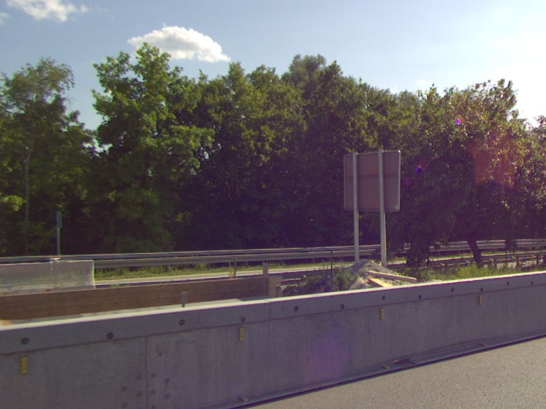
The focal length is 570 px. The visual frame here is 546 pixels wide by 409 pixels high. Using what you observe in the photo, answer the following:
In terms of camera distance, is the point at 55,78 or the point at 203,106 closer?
the point at 55,78

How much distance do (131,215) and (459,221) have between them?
59.0 ft

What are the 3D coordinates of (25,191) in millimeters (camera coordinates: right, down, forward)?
(-13258, -665, 34058)

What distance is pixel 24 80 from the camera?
28.1m

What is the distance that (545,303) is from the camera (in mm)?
6726

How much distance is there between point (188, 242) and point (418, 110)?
67.7 ft

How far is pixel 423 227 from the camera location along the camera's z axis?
50.7ft

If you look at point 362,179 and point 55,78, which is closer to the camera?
point 362,179

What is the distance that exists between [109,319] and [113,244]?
2219cm

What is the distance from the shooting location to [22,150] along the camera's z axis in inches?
1270

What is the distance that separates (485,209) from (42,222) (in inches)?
892

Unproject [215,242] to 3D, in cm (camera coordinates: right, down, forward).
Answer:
(-309, 206, 3325)

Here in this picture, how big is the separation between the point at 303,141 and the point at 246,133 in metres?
4.71

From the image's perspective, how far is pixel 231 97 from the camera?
3377 centimetres

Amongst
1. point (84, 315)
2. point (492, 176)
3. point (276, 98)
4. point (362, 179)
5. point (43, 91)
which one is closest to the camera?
point (84, 315)

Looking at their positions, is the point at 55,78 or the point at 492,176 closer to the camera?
the point at 492,176

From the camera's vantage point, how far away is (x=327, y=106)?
36652mm

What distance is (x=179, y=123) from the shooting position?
111 ft

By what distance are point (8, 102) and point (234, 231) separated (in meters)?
12.3

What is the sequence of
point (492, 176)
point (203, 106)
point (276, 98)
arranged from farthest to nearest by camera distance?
point (276, 98)
point (203, 106)
point (492, 176)

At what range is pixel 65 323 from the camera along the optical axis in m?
8.50

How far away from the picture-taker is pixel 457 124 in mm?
14906

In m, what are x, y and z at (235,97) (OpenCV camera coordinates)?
(-2.02, -5.91, 33.79)
